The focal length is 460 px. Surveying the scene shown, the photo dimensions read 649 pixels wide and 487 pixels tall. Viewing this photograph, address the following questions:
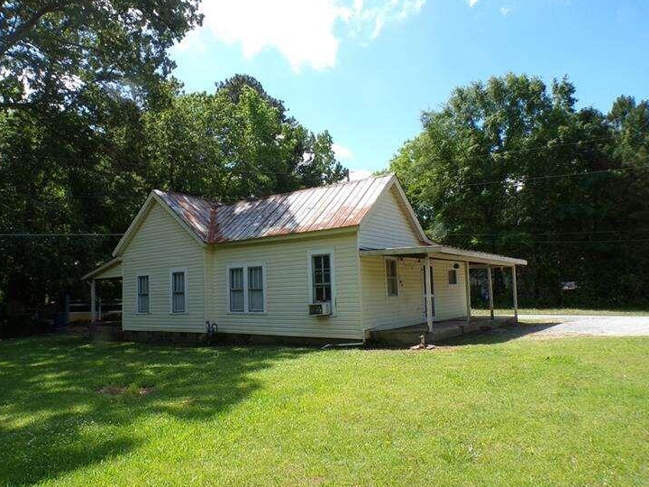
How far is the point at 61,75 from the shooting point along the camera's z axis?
58.3 ft

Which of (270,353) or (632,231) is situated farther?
(632,231)

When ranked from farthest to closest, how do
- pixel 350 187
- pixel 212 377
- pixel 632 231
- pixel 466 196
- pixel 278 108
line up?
pixel 278 108, pixel 466 196, pixel 632 231, pixel 350 187, pixel 212 377

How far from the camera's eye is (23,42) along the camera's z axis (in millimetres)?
16256

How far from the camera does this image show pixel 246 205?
57.2 ft

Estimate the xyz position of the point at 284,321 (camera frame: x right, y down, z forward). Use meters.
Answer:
(-1.23, 2.38, 13.91)

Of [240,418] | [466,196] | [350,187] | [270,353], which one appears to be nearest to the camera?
[240,418]

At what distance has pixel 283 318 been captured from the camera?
45.7 feet

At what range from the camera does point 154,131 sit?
23.4 metres

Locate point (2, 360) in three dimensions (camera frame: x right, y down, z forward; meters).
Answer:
(-9.05, 3.28, 12.68)

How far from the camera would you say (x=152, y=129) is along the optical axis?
2320cm

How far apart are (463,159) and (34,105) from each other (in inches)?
1025

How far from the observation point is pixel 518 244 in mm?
30644

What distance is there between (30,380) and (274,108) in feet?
104

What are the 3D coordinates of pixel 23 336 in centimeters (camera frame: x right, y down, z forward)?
(-1364, 424, 2053)

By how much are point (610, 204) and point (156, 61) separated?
2683 centimetres

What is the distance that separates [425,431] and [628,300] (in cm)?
2833

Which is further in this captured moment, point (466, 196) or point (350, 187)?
point (466, 196)

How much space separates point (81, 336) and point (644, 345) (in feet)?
64.0

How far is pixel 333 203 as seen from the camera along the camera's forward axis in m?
14.4

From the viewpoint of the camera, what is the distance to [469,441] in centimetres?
467

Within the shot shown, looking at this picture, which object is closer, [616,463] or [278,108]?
[616,463]

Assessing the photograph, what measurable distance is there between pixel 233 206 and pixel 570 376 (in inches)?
531
